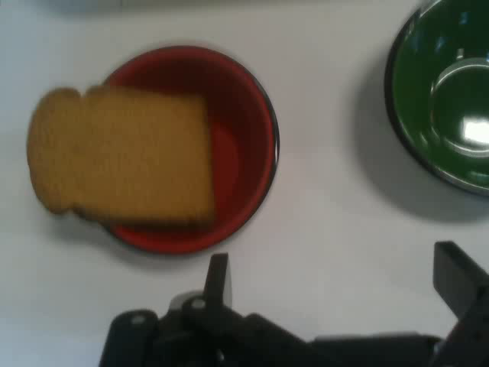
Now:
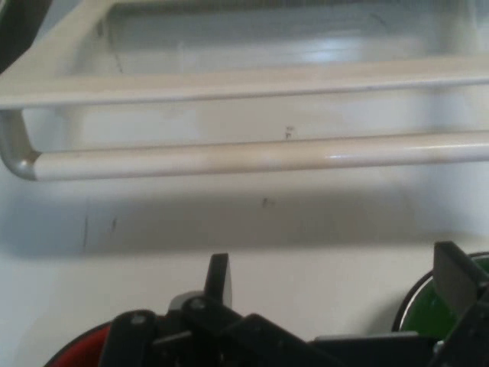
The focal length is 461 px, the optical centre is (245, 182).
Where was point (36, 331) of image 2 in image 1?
[85, 76]
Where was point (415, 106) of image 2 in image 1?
out of view
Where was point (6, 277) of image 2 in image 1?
[54, 33]
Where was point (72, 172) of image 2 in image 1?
out of view
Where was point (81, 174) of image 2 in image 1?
out of view
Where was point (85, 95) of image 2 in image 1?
out of view
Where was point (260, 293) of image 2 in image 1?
[276, 42]
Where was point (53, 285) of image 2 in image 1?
[95, 39]
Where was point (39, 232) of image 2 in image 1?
out of view
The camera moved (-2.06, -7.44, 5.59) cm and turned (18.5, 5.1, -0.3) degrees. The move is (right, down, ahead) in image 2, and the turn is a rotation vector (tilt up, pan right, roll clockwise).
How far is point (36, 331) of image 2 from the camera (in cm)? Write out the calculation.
Same point in image 1: (85, 76)
Lens distortion: small
Without the rotation = (85, 76) rotated by (-18.5, -5.1, 0.3) degrees = (41, 225)
Shift in y = 225 - 331 = -106 px
Pixels from centre = 225 - 182 = 43 px
Depth = (focal length * move down - pixels from centre * move ahead) / shift = (461 * (-7.44) - 43 * 5.59) / (-106) = (-3429.84 - 240.37) / (-106) = -3670.21 / (-106) = 34.6 cm
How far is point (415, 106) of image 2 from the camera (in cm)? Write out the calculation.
Same point in image 1: out of view, so can't triangulate
Estimated depth ~ 42.8 cm
